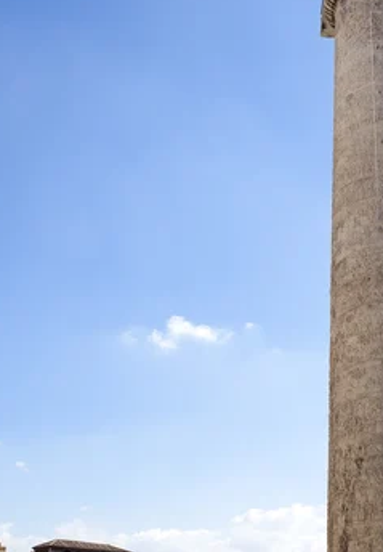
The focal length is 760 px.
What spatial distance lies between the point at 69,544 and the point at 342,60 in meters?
66.2

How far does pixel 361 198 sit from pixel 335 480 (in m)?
4.15

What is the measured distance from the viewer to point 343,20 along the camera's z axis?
1309cm

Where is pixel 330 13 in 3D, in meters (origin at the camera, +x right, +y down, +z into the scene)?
(2.65, -4.98, 14.15)

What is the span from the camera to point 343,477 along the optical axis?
10203 mm

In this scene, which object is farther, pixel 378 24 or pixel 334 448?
pixel 378 24

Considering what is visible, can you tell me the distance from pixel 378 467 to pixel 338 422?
87 cm

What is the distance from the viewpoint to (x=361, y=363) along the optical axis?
1046 centimetres

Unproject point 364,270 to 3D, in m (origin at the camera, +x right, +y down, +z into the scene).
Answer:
(2.52, -0.08, 10.92)

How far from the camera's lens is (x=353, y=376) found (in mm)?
10489

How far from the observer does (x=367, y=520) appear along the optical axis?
9801mm

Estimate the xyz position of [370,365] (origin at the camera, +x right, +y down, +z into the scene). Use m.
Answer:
(2.48, 1.22, 10.38)

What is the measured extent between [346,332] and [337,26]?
5.84m

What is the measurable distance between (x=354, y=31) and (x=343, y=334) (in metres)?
5.38

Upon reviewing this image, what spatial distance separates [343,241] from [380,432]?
9.64 ft

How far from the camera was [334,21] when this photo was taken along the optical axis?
47.3 feet

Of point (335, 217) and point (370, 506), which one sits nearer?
point (370, 506)

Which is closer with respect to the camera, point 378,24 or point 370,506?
point 370,506

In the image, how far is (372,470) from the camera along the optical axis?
32.6 feet

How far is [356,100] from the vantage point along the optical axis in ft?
39.7

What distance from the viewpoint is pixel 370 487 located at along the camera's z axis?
988 centimetres
